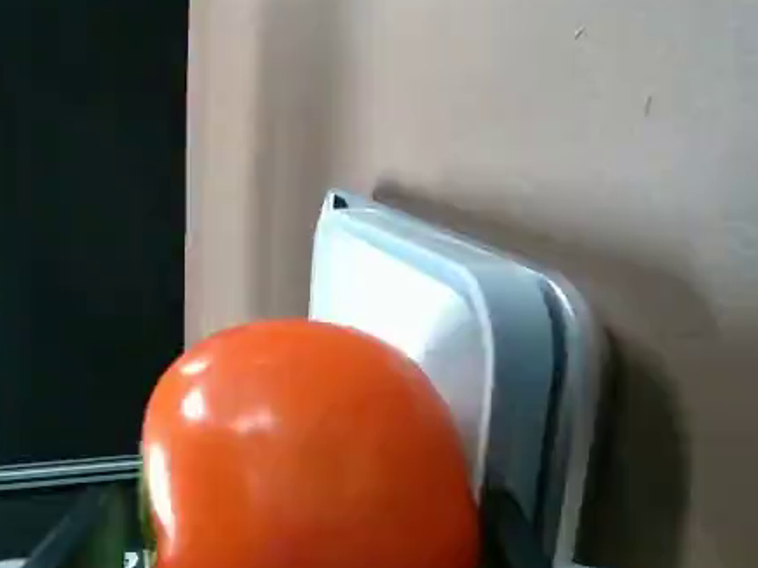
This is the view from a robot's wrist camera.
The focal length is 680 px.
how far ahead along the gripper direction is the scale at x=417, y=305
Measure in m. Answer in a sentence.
Moving straight along its axis, the tool tip reaches the level of the scale at x=417, y=305 after 0.02 m.

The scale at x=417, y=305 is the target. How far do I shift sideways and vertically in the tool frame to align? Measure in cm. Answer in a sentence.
The in-plane displacement from the gripper axis to the scale at x=417, y=305 amounts to 3 cm to the right and 4 cm up.

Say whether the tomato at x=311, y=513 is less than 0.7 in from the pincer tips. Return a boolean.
False

